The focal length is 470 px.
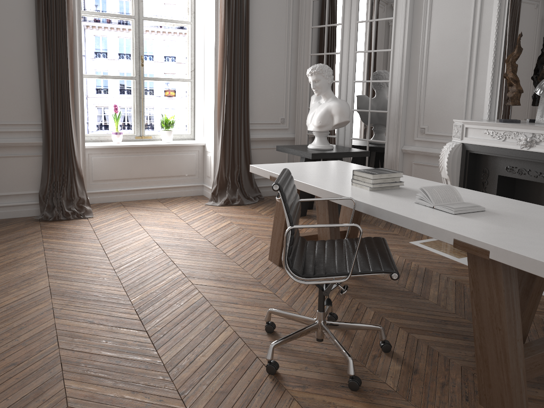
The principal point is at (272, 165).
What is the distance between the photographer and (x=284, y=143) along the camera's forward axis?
246 inches

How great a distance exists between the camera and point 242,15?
18.3 ft

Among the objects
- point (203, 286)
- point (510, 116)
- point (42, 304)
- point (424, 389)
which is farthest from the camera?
point (510, 116)

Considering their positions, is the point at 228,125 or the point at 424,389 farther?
the point at 228,125

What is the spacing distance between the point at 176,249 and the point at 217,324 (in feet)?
4.51

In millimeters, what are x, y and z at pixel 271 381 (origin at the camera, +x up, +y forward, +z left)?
(-1001, 2183, 1)

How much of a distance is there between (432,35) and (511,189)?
174 centimetres

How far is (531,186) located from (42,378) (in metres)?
3.88

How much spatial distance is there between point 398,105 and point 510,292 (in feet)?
11.0

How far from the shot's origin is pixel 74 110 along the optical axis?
4.85 m

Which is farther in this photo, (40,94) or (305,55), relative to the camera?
(305,55)

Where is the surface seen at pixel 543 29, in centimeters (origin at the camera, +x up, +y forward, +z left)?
(113, 390, -225)

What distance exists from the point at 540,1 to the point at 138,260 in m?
3.91

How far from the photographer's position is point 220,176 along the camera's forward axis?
18.8 feet

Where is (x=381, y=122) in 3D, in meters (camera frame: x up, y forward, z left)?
(0.49, 5.26, -1.22)

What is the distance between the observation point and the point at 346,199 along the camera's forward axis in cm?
260

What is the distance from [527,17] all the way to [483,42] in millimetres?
467

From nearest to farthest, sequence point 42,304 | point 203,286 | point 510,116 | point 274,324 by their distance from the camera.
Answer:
point 274,324 < point 42,304 < point 203,286 < point 510,116

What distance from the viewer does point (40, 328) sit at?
261cm

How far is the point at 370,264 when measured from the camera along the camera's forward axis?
219cm

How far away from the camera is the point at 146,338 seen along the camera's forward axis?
253cm

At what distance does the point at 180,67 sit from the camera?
8.89 m

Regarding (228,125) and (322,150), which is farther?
(228,125)
